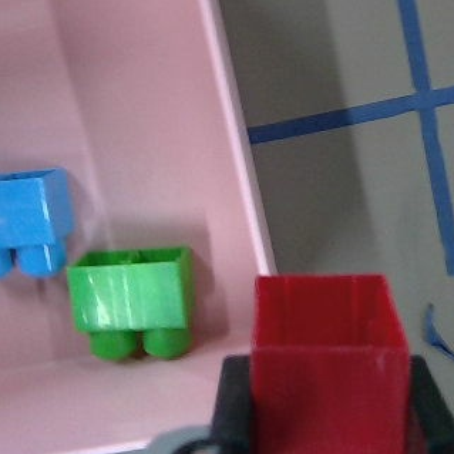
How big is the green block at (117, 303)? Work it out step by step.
Real size: about 6.5 cm
Edge pixels: (72, 305), (190, 302)
Apparent size = sqrt((190 - 72)^2 + (305 - 302)^2) = 118 px
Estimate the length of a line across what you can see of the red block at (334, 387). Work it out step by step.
Real size: about 3.1 cm
Edge pixels: (251, 387), (407, 387)
Apparent size = 407 - 251 = 156 px
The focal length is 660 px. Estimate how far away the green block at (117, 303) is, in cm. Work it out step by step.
Depth = focal length * real size / apparent size = 660 * 6.5 / 118 = 36.4 cm
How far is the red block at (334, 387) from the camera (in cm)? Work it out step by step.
Depth = focal length * real size / apparent size = 660 * 3.1 / 156 = 13.1 cm
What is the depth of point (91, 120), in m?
0.386
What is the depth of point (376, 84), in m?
0.376
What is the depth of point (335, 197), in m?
0.385
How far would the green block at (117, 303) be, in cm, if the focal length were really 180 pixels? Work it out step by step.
Depth = focal length * real size / apparent size = 180 * 6.5 / 118 = 9.9 cm
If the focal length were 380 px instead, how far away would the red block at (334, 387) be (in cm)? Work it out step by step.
Depth = focal length * real size / apparent size = 380 * 3.1 / 156 = 7.6 cm
